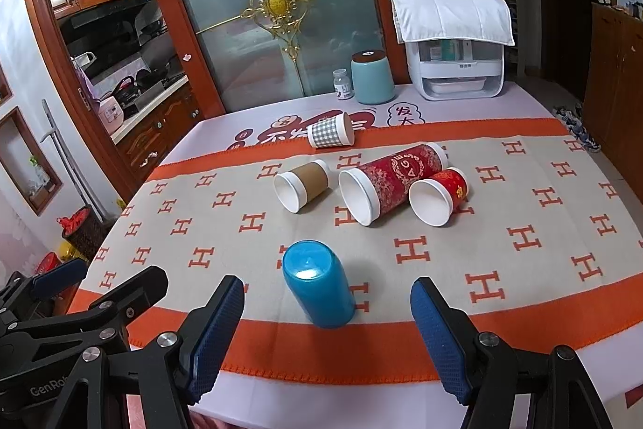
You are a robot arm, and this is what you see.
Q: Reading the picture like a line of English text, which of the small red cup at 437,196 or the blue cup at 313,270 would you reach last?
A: the small red cup
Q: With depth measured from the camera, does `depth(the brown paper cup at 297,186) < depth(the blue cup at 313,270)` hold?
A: no
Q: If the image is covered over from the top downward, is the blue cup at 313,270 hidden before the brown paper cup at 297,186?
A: no
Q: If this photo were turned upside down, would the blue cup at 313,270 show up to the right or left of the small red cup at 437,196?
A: right
